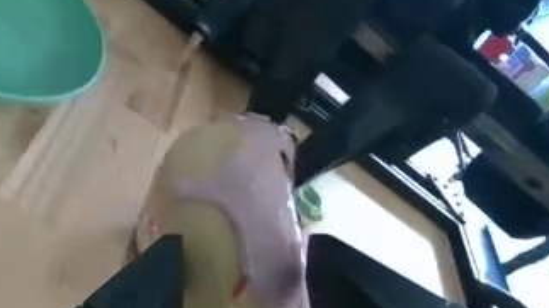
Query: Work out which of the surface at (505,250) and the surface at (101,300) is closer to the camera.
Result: surface at (101,300)
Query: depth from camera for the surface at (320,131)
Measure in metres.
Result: 0.166
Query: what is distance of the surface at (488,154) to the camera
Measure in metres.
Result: 0.203
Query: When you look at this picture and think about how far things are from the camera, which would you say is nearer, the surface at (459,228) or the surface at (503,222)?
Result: surface at (503,222)
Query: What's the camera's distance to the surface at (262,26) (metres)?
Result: 0.192
